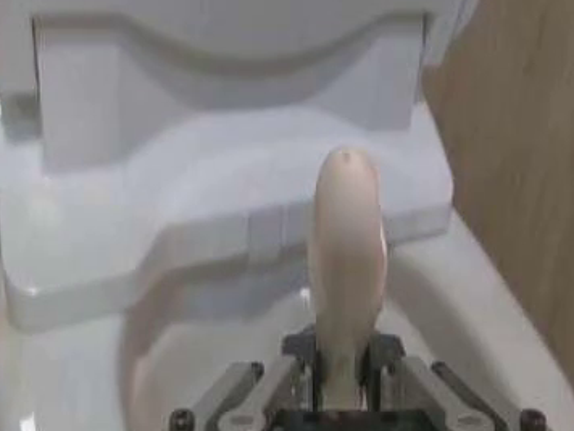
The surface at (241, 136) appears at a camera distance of 44.1 cm.
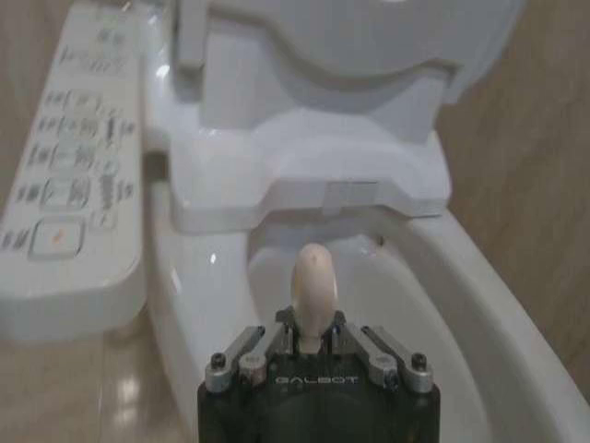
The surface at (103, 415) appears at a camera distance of 56.2 cm.
